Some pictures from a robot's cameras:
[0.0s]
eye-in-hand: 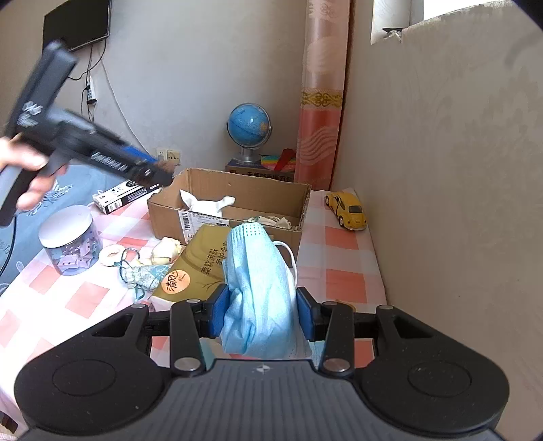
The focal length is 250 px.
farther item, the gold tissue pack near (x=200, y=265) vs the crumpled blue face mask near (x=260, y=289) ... The gold tissue pack
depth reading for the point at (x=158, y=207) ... 0.340 m
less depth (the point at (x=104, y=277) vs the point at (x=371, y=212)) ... The point at (x=104, y=277)
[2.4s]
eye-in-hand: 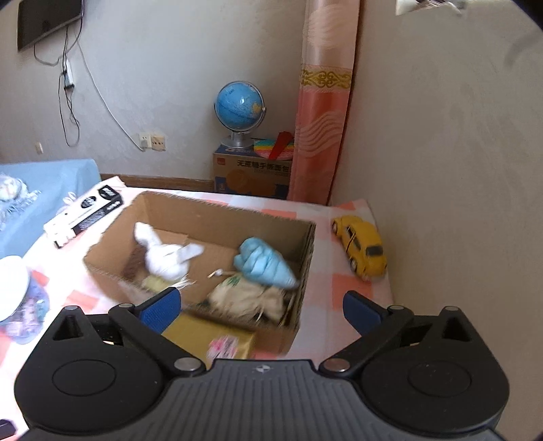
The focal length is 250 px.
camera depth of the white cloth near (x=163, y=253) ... 0.273 m
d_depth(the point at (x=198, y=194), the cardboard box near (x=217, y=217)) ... 0.124 m
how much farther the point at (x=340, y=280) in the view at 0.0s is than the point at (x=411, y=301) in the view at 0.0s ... 0.086 m
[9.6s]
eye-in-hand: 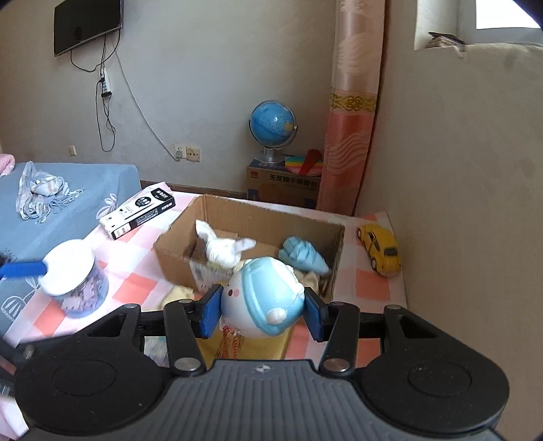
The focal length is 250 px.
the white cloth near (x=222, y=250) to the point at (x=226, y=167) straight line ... 1.117 m
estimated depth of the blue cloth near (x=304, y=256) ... 0.304 m
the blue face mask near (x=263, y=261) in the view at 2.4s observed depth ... 0.237 m
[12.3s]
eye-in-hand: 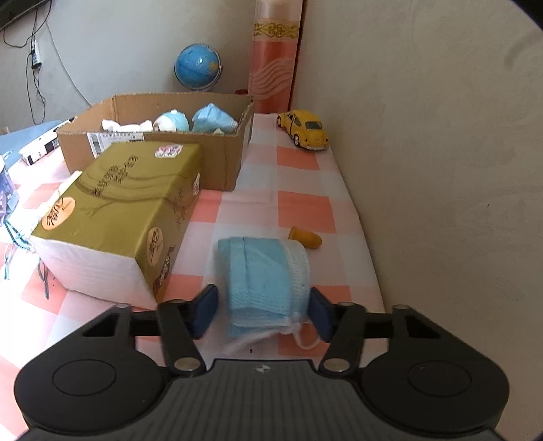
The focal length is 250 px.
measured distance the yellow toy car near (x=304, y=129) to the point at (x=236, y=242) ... 0.254 m
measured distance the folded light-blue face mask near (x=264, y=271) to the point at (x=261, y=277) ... 0.004 m
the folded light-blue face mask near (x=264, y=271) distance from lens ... 0.128 m
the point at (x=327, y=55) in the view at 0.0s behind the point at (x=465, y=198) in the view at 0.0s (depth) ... 0.510 m
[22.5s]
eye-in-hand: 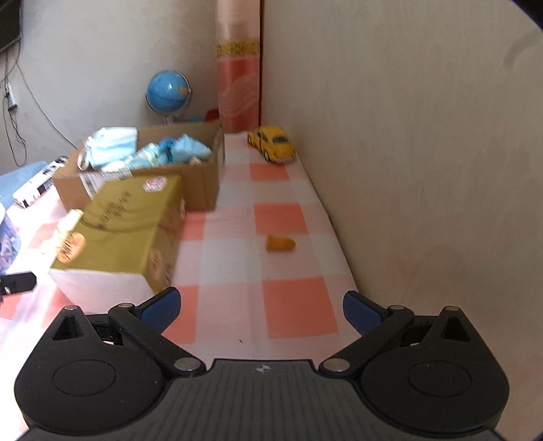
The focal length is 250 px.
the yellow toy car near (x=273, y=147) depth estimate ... 0.378 m
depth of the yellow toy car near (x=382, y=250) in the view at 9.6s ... 0.363 m
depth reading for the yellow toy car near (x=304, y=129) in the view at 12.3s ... 0.334 m
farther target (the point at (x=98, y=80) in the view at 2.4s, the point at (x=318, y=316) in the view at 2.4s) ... The point at (x=98, y=80) in the view at 2.4s
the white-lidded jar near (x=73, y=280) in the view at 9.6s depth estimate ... 0.255 m
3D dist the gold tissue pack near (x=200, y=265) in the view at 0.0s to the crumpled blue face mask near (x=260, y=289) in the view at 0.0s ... 0.150 m
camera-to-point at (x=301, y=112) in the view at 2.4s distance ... 0.685 m
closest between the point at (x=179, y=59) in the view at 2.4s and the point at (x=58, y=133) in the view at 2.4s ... The point at (x=179, y=59) in the view at 2.4s
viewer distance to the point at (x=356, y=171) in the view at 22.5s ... 0.222 m
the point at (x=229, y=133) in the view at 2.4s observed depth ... 1.163 m
